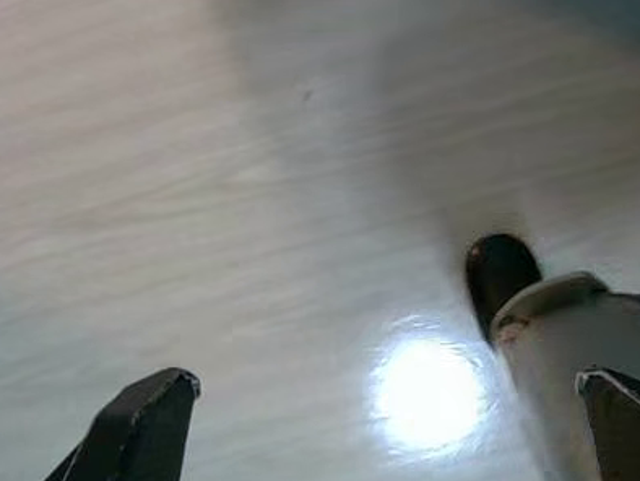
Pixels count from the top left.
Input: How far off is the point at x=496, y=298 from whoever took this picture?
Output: around 56.2 cm
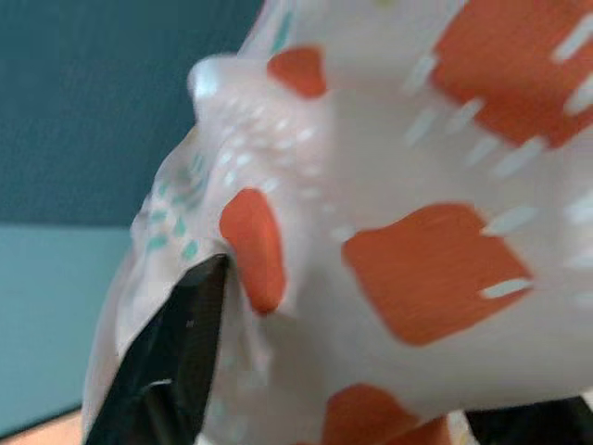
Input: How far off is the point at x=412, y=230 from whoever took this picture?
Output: around 7.3 cm
